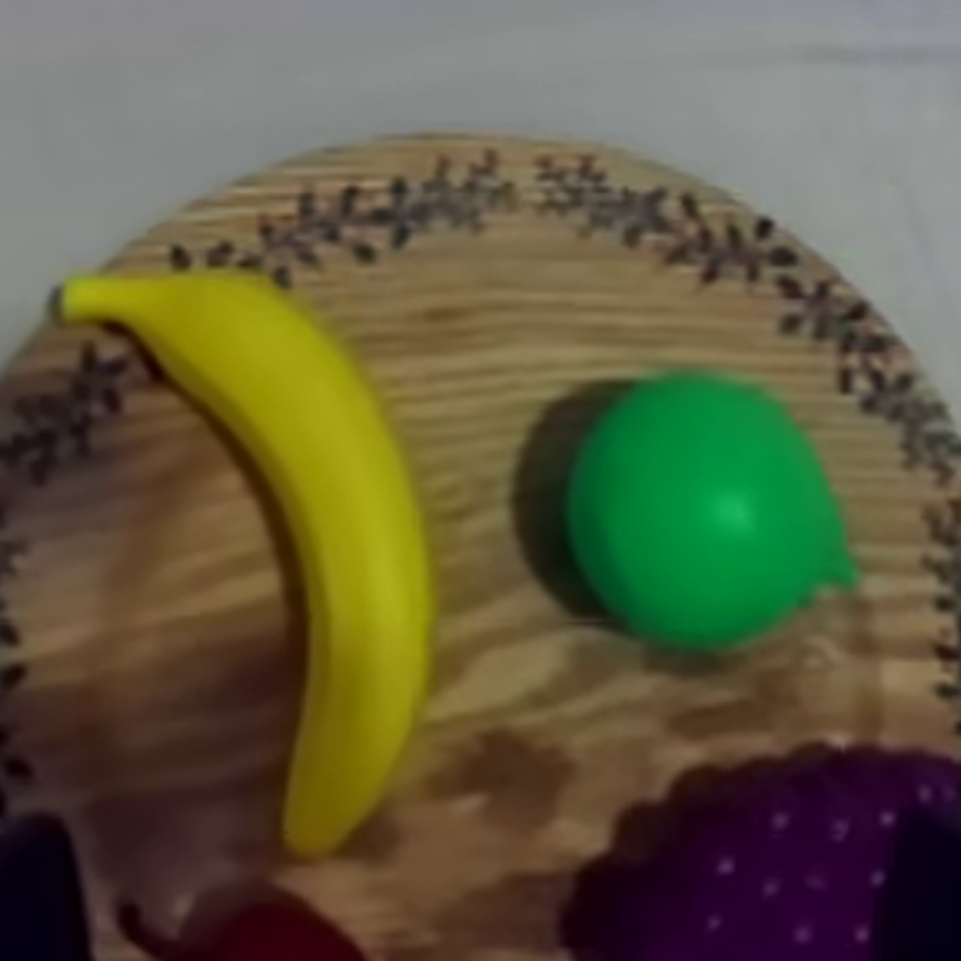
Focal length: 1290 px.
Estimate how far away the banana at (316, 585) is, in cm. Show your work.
Real size: about 13.3 cm
Endpoints: (183, 278), (395, 766)
Size in the image = sqrt((395 - 183)^2 + (766 - 278)^2) = 532 px
Distance from the camera = focal length * real size / size in the image = 1290 * 13.3 / 532 = 32.2 cm
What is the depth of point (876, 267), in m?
0.390
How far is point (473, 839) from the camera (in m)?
0.355
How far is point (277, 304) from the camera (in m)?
0.308
